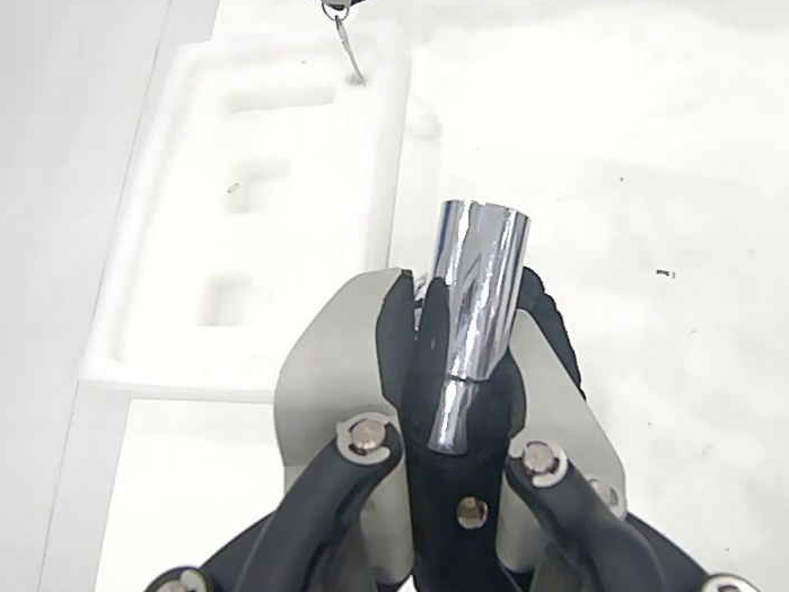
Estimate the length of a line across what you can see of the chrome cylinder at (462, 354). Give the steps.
Actual size ≈ 5.4 cm
Opposite edges: (446, 453), (488, 203)
Size in pixels = √((488 - 446)² + (453 - 203)²) = 254 px
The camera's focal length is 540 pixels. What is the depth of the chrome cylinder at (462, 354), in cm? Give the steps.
Distance from the camera = focal length · actual size / size in pixels = 540 · 5.4 / 254 = 11.5 cm
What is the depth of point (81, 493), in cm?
107.3
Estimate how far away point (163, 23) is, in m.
1.467
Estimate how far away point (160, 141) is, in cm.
42.8
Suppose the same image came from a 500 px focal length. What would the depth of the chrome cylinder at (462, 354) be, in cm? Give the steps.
Distance from the camera = focal length · actual size / size in pixels = 500 · 5.4 / 254 = 10.6 cm
